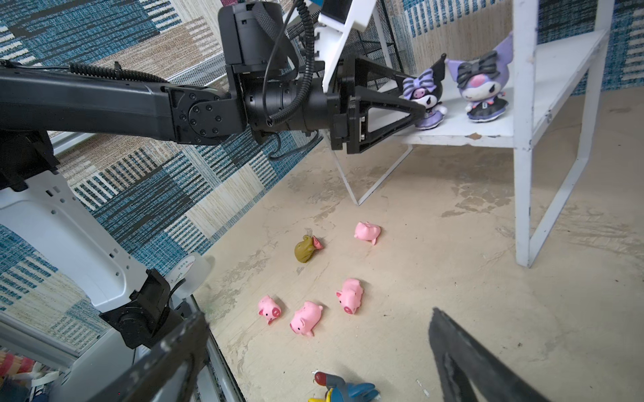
Projected onto the approach axis, the distance from the fingertips to the pink pig at (x=305, y=320) comes to 0.150 meters.
Aligning the TCP with the pink pig at (x=305, y=320) requires a shift to the left.
